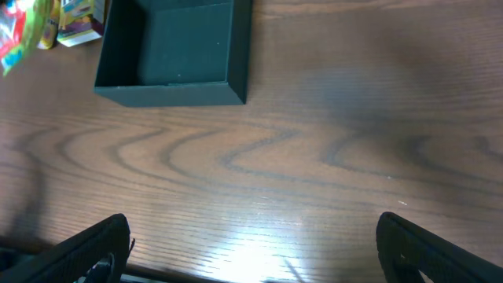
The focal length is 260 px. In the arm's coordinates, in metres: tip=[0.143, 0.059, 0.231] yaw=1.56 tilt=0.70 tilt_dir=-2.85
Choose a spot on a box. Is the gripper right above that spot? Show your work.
Box: at (174, 60)
Where the gripper would land: (295, 211)
Gap right in the picture ~ -0.189 m
Gap up in the picture ~ 0.236 m
Picture right, in the arm's axes = (cos(yaw), sin(yaw)) = (cos(1.56), sin(1.56)) = (0.011, 1.000)
Picture up, in the arm's axes = (-sin(yaw), cos(yaw)) = (-1.000, 0.011)
Move = gap right * picture right + gap up * picture up = -0.189 * (0.011, 1.000) + 0.236 * (-1.000, 0.011) = (-0.238, -0.186) m
Target = tip + move = (0.143, 0.059) + (-0.238, -0.186) = (-0.095, -0.127) m
Distance to move = sqrt((-0.238)**2 + (-0.186)**2) = 0.302 m
Lined up (within 0.02 m)? 0.302 >= 0.02, so no
